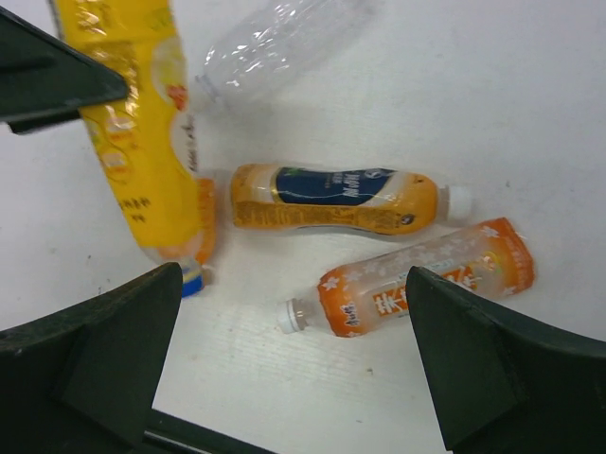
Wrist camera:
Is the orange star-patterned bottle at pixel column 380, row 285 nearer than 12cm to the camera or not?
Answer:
Nope.
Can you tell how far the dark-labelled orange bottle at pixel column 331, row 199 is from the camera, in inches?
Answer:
12.8in.
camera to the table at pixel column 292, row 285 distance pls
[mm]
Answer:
386mm.
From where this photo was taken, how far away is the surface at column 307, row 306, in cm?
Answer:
38.0cm.
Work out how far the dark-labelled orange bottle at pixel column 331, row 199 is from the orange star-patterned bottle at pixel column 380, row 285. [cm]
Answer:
8.4cm.
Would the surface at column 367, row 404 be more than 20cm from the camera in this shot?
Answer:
Yep.
